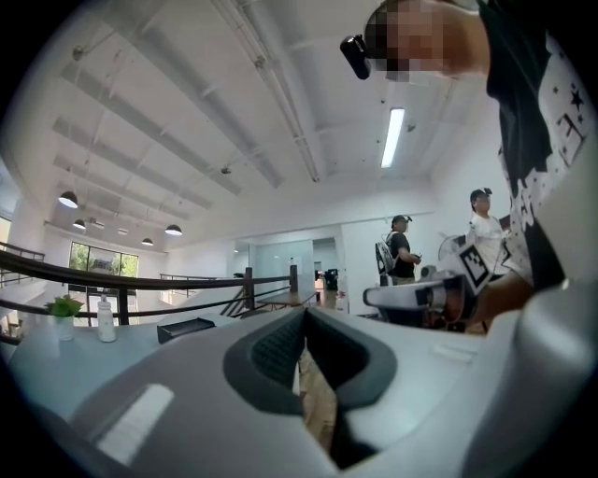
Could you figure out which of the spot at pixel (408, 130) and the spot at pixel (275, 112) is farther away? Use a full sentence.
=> Ranking the spot at pixel (408, 130) and the spot at pixel (275, 112) by depth, the farther comes out as the spot at pixel (275, 112).
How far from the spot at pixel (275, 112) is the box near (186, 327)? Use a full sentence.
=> The Euclidean distance from the box near (186, 327) to the spot at pixel (275, 112) measures 3.09 meters.
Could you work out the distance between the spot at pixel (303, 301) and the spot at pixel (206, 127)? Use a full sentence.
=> distance from the spot at pixel (303, 301) to the spot at pixel (206, 127) is roughly 3.65 meters
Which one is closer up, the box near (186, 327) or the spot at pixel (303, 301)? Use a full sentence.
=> Of the box near (186, 327) and the spot at pixel (303, 301), the one in front from the camera's view is the box near (186, 327).
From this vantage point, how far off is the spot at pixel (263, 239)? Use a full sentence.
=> The depth at the spot at pixel (263, 239) is 5.60 meters.
